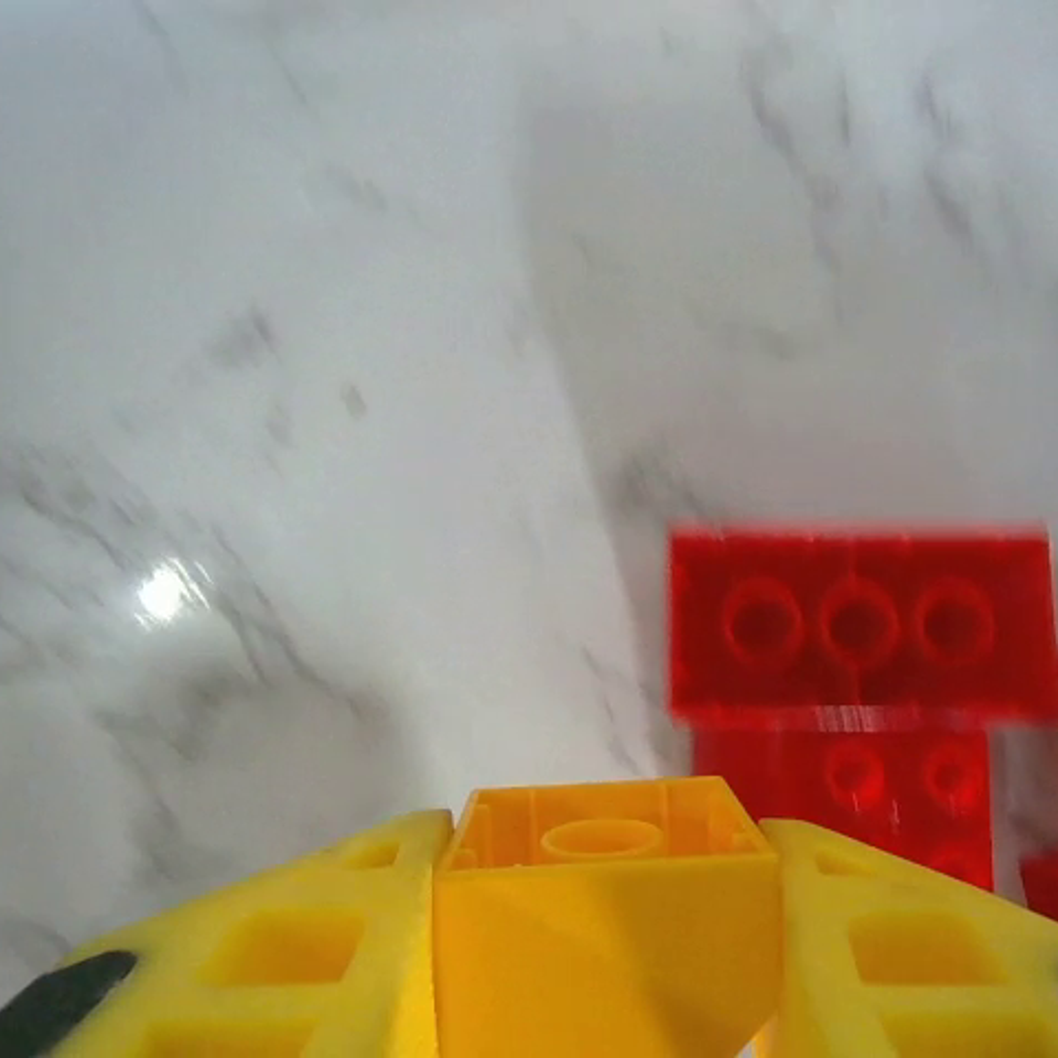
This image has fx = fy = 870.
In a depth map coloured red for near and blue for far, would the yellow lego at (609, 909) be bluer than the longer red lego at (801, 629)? no
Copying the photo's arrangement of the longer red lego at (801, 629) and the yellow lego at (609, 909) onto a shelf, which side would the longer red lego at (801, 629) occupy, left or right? right
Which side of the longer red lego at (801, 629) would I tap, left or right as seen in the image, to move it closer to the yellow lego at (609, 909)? right
